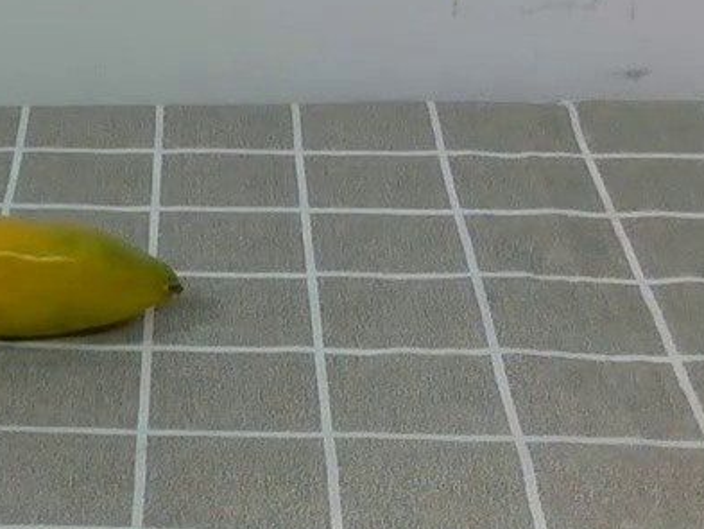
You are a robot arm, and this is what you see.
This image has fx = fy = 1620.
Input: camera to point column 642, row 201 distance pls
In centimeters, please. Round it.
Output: 54
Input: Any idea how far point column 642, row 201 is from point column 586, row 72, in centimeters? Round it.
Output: 8
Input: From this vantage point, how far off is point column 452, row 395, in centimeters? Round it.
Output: 44
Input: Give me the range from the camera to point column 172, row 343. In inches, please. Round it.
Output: 18
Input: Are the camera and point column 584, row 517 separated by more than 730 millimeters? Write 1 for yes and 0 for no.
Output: 0
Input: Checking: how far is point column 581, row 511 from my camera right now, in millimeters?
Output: 404
